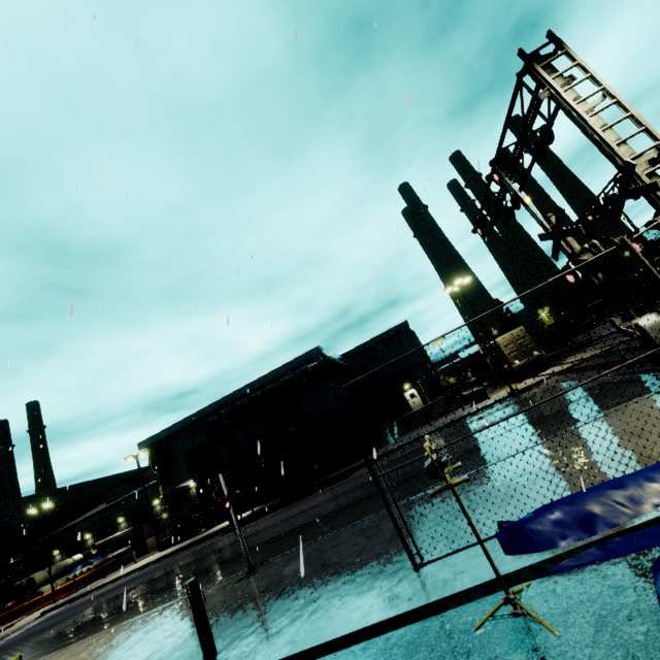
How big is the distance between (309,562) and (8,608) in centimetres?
5522

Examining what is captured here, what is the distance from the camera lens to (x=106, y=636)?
1009 centimetres

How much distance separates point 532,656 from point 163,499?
38099 millimetres

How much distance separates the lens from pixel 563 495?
5.18 meters

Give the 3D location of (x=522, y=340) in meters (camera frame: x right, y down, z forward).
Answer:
(16.86, 0.95, 28.92)

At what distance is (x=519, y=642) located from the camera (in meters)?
3.13

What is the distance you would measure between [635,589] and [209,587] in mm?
10880

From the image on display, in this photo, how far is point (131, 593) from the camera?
18.0 m

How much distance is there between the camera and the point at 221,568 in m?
13.3

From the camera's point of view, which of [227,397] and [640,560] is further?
[227,397]

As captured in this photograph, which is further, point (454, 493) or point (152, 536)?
point (152, 536)

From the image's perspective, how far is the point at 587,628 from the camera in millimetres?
2941

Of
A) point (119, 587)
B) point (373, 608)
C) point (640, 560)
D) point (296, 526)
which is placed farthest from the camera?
point (119, 587)

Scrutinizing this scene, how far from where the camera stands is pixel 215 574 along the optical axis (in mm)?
12719

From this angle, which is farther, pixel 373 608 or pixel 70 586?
pixel 70 586

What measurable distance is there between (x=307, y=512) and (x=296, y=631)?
1263cm

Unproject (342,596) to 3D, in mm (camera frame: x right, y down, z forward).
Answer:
(210, 4342, 5375)

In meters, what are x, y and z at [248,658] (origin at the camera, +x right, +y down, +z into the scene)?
(-1.21, 4.86, 4.89)

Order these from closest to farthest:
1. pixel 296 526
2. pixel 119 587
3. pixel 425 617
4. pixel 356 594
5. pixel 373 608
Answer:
pixel 425 617
pixel 373 608
pixel 356 594
pixel 296 526
pixel 119 587

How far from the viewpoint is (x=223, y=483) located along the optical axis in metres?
10.2

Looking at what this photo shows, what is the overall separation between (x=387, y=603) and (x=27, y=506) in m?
70.6

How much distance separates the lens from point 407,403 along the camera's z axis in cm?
4200

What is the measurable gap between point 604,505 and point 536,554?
1.04 metres
